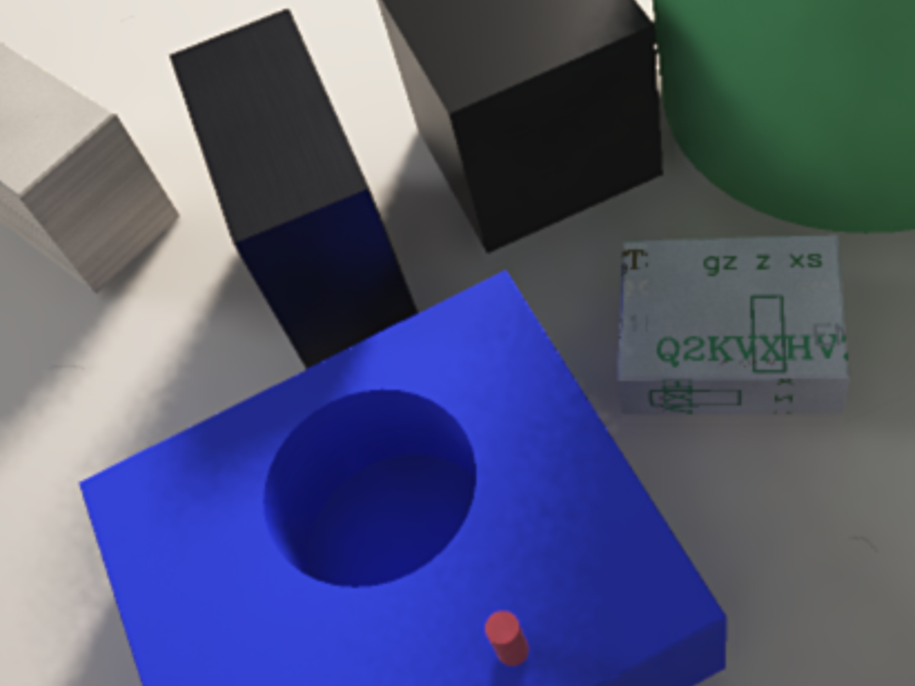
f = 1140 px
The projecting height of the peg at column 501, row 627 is 1.4cm.
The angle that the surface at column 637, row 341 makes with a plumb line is 90 deg.
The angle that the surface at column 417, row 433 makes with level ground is 90 deg.
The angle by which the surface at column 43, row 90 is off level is 0 deg.
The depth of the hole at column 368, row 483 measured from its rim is 3.2cm.
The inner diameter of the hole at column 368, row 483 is 4.7cm.
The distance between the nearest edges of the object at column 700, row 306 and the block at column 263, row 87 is 5.2cm.
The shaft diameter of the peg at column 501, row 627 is 0.6cm.
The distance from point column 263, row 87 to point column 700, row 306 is 11.7cm.
